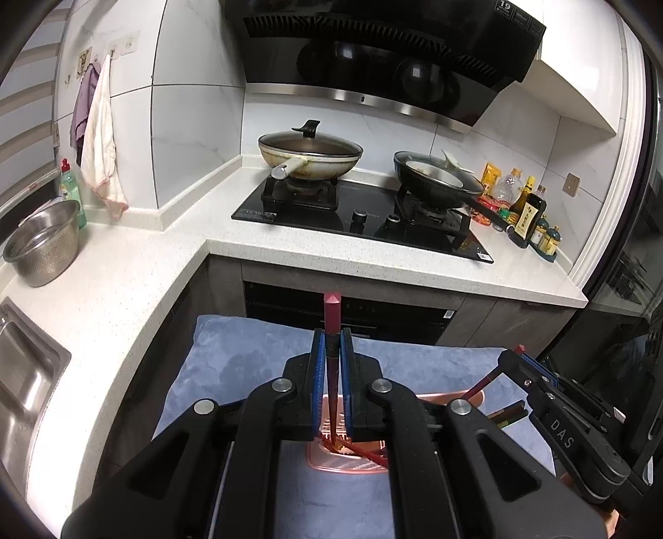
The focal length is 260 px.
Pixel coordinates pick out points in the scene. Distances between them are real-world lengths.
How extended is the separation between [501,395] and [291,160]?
2.191 feet

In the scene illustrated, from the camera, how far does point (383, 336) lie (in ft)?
2.408

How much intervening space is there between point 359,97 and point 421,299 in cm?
72.8

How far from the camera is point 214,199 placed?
69.9cm

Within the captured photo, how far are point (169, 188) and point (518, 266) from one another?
42.13 inches

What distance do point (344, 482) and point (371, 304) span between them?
0.456 meters

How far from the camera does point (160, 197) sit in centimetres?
49.9

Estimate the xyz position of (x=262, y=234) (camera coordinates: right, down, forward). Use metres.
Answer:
(-0.164, -0.083, 0.584)

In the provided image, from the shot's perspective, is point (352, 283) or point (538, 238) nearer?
point (352, 283)

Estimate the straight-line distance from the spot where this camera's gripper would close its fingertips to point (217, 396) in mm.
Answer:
299

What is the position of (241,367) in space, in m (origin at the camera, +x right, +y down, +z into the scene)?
(-0.145, 0.156, 0.370)

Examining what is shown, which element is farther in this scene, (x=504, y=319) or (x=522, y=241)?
(x=522, y=241)

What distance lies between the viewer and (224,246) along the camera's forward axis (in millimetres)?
545

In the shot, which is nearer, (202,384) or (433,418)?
(433,418)

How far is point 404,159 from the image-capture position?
0.740m

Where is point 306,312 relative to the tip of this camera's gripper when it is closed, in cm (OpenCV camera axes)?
(-7.0, 8.3, 55.0)

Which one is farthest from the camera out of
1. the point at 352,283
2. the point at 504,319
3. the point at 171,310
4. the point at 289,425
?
the point at 504,319

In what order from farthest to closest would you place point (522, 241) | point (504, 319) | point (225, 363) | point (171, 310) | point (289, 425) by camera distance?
1. point (522, 241)
2. point (504, 319)
3. point (171, 310)
4. point (225, 363)
5. point (289, 425)

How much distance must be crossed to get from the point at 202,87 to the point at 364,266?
66.9 cm

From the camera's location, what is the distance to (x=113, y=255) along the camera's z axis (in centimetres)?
42.4

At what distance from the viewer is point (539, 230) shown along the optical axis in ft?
2.770

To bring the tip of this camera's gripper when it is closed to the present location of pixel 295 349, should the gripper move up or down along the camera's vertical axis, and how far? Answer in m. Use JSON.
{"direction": "down", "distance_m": 0.101}

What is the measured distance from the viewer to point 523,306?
2.115 feet

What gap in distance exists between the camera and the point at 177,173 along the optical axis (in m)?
0.549

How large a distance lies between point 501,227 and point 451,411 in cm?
57.7

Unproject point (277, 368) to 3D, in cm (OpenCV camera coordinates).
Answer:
(-8.8, 15.9, 38.1)

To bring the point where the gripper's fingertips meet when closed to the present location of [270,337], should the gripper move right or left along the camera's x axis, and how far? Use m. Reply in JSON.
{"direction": "left", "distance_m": 0.108}
